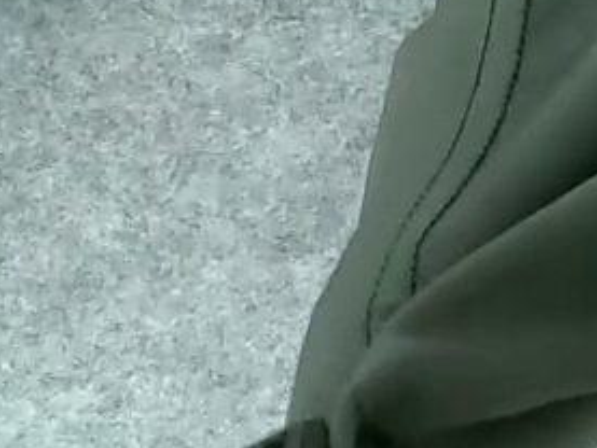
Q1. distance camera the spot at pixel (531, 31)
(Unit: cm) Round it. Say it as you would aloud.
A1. sixteen centimetres

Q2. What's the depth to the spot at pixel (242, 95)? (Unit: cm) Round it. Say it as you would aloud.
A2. nineteen centimetres

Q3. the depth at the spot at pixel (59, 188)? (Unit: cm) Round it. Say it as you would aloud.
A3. nineteen centimetres

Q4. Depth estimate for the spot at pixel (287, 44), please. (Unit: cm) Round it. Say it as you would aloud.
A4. eighteen centimetres

